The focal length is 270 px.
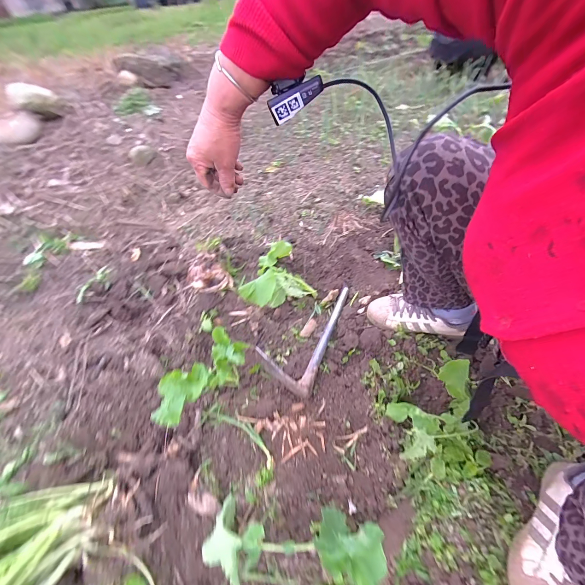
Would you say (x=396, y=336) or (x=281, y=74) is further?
(x=396, y=336)

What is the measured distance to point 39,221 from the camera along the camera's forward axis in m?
0.84

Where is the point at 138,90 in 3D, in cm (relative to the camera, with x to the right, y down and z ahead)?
(-85.9, -112.7, 150.6)

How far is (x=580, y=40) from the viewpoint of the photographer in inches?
5.36

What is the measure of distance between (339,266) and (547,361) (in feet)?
2.10

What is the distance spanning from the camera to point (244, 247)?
85.0 centimetres

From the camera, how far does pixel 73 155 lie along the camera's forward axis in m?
1.07

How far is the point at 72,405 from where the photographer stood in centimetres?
54.5

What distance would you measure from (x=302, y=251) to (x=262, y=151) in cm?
82.2

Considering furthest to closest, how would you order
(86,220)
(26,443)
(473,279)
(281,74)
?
(86,220) → (26,443) → (281,74) → (473,279)

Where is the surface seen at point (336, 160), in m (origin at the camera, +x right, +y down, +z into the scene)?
(0.208, -0.620, 1.261)

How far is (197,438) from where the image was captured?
510 mm

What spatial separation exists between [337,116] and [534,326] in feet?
5.62

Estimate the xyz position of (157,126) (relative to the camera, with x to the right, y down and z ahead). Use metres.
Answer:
(-0.714, -0.878, 1.428)

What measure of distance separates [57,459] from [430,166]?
76.4 cm

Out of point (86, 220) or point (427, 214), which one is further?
point (86, 220)

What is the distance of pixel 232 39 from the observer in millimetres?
274

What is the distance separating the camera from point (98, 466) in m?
0.52

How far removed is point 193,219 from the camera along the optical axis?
101.0cm

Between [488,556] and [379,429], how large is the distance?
0.20 m

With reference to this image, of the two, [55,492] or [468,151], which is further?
[55,492]

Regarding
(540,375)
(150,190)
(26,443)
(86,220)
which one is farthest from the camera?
(150,190)

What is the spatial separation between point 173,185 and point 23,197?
0.51 meters
